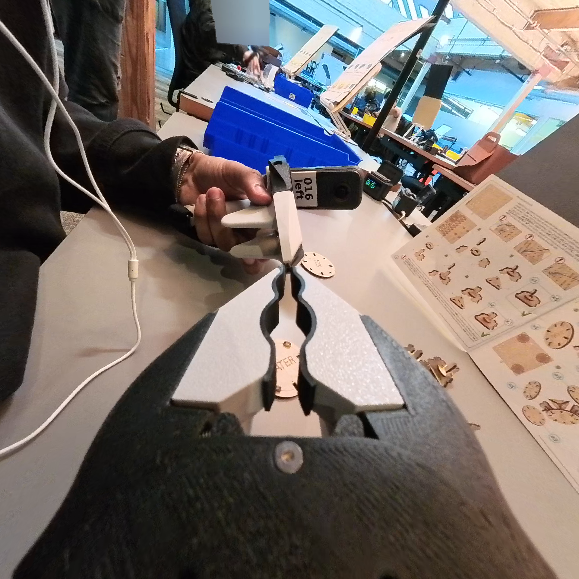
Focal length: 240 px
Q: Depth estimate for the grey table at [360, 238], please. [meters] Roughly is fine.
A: 0.47 m
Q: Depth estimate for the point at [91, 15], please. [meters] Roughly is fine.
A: 0.83 m
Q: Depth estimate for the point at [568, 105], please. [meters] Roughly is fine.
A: 4.76 m
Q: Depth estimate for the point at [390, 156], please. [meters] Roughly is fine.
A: 3.12 m
